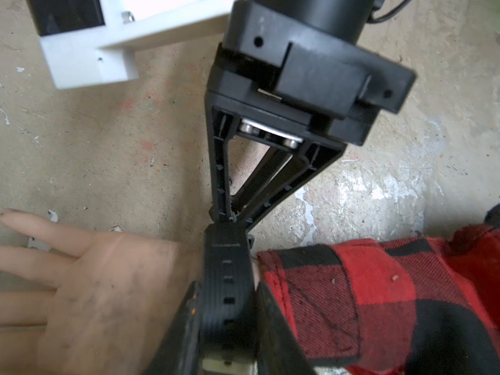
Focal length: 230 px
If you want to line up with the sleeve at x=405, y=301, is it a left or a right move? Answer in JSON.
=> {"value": "right"}
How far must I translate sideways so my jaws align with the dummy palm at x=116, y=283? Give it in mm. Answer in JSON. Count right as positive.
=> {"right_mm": -64}
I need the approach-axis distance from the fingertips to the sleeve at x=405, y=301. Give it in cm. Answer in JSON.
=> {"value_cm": 1.2}
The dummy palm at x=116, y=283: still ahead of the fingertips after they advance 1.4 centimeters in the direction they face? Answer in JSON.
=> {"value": true}
